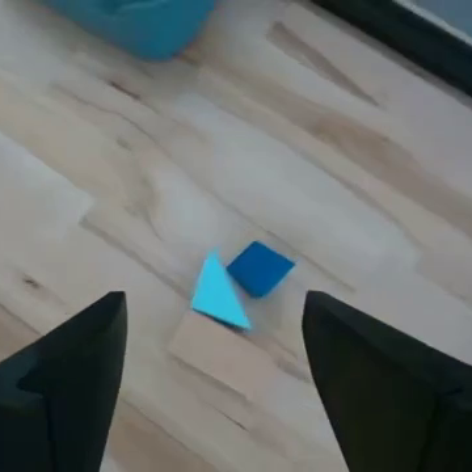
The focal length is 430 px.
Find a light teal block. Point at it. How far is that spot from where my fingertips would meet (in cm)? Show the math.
Where the fingertips would meet: pixel (220, 309), depth ≈ 10.9 cm
Light teal block: pixel (216, 302), depth ≈ 26.2 cm
Forward = object depth - fingertip depth = 26.2 - 10.9 = 15.3 cm
Right of the fingertips ≈ 1.3 cm
Down from the fingertips ≈ 2.1 cm
Distance = sqrt(forward^2 + right^2 + down^2) = sqrt(15.3^2 + 1.3^2 + 2.1^2) = 15.5 cm
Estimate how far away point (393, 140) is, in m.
0.313
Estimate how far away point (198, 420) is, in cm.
27.6
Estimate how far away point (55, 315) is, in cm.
29.1
